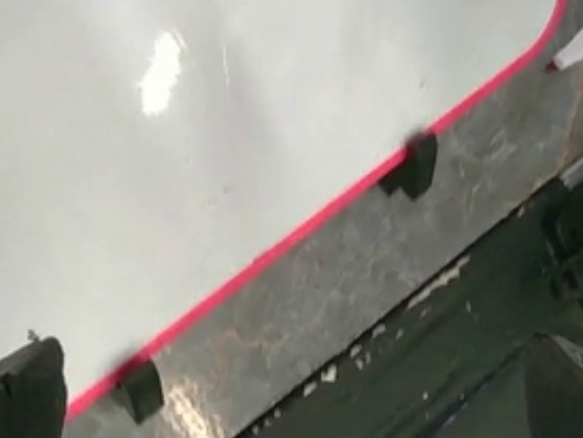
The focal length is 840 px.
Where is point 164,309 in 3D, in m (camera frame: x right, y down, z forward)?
(-0.045, 0.032, 0.296)

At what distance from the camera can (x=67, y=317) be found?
0.264 m

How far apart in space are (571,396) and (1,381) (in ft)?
0.276

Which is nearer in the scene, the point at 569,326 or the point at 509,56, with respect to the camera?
the point at 509,56

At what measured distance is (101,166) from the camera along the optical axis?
0.244 metres

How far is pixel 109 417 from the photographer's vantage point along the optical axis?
317mm

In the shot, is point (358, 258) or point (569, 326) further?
point (569, 326)

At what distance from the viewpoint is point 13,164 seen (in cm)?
22.3

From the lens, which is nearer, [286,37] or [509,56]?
[286,37]

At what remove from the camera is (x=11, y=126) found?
0.216 metres

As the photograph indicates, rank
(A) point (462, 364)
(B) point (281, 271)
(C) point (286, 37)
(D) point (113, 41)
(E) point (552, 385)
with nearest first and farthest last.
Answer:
(E) point (552, 385) → (D) point (113, 41) → (C) point (286, 37) → (B) point (281, 271) → (A) point (462, 364)

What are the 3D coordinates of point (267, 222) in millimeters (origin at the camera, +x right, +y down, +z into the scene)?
(-9, 1, 311)

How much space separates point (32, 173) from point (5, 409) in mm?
120

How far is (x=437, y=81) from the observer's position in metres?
0.345

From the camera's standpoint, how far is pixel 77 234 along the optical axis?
0.822ft

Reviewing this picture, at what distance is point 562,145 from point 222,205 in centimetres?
23.2

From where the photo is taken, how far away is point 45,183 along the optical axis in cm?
23.3

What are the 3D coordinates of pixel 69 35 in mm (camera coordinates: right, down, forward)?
(-57, -47, 215)

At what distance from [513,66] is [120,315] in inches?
8.51

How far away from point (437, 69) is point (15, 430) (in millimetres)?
257

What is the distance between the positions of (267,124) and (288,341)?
0.112 m

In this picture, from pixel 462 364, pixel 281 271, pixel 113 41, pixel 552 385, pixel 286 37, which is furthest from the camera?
pixel 462 364

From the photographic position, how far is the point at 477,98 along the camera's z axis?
14.77 inches
